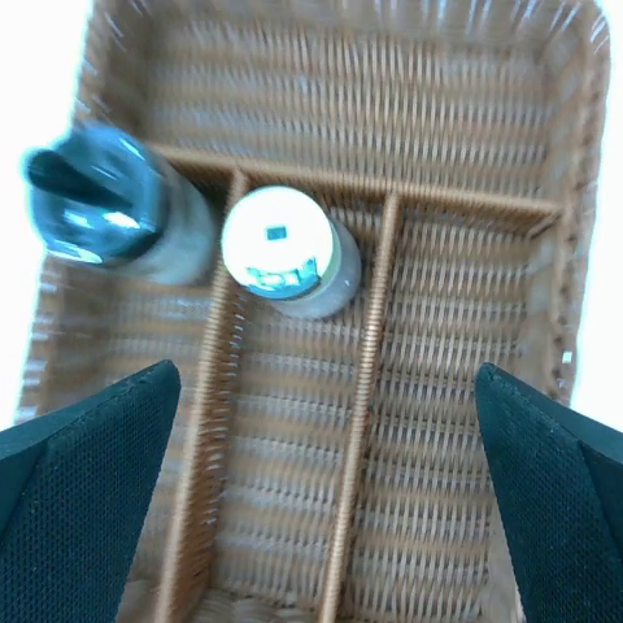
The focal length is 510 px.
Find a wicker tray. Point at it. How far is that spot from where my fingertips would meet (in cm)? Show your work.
Where the fingertips would meet: at (324, 373), depth ≈ 14.9 cm
Wicker tray: at (323, 492), depth ≈ 31.6 cm
Ahead = object depth - fingertip depth = 31.6 - 14.9 = 16.7 cm
Right of the fingertips ≈ -0.7 cm
Down from the fingertips ≈ 9.6 cm
Total distance = √(ahead² + right² + down²) = √(16.7² + (-0.7)² + 9.6²) = 19.3 cm
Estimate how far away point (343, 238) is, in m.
0.257
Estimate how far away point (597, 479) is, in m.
0.075
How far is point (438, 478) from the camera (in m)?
0.309
